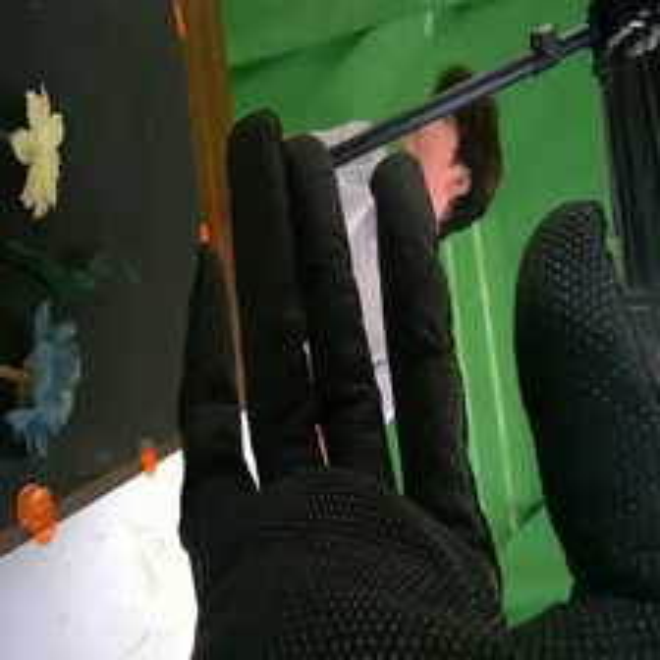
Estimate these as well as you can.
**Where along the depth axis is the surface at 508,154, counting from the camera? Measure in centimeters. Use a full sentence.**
The distance from the camera to the surface at 508,154 is 129.5 centimeters.

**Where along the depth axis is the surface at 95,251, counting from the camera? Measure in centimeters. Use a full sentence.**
The distance from the camera to the surface at 95,251 is 23.3 centimeters.

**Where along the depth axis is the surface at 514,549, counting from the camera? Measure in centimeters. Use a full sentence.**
The distance from the camera to the surface at 514,549 is 122.2 centimeters.

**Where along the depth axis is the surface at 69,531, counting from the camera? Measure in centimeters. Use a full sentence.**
The distance from the camera to the surface at 69,531 is 18.9 centimeters.

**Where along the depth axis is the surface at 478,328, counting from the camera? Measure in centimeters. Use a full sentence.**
The distance from the camera to the surface at 478,328 is 129.9 centimeters.

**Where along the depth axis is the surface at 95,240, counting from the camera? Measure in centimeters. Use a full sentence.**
The distance from the camera to the surface at 95,240 is 23.4 centimeters.

